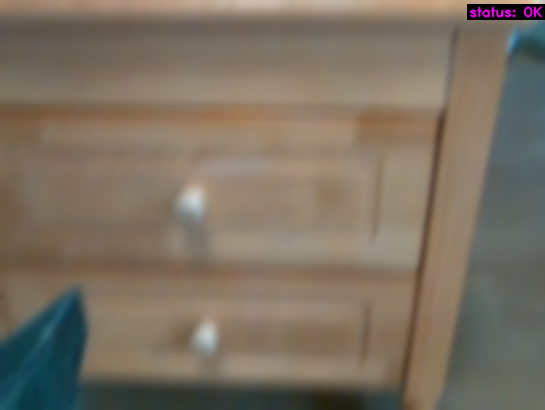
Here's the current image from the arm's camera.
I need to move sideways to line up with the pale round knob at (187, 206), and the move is 7.5 cm left.
